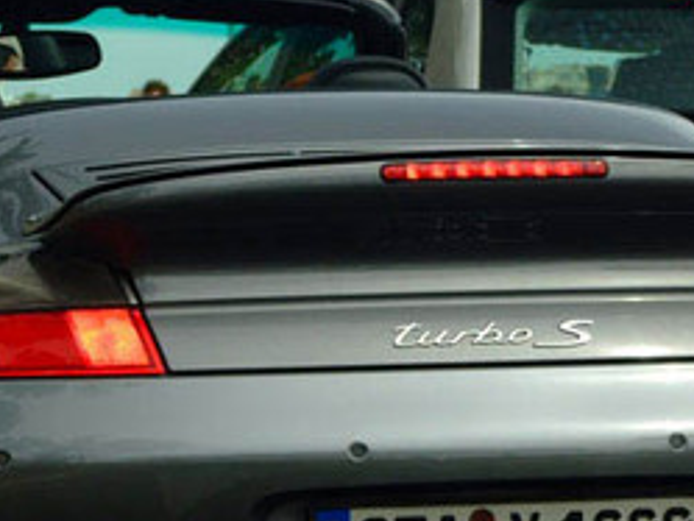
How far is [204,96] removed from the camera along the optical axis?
11631 mm

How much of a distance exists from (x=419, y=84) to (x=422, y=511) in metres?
2.45

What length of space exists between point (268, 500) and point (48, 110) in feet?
5.42

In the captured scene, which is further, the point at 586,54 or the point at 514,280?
the point at 586,54

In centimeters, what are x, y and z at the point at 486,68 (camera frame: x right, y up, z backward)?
(36, 49, -1875)

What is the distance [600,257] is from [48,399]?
88cm

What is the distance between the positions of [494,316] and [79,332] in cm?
58

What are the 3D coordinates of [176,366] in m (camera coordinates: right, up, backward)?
(-0.23, -0.14, -9.89)

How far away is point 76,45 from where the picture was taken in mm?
12562

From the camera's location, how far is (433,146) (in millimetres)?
10557

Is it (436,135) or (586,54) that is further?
(586,54)

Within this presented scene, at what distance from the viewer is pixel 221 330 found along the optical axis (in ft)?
32.6

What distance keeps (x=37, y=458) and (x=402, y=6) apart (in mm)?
10216

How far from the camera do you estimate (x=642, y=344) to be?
33.3 feet

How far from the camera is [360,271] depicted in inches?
397

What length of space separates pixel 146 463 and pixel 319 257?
46 cm

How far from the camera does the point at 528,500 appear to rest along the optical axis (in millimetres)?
10073

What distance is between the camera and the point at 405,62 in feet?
41.4

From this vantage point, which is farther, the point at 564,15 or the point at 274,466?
the point at 564,15

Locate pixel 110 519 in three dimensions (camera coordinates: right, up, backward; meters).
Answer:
(-0.32, -0.35, -9.82)

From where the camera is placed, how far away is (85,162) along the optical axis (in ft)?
35.0
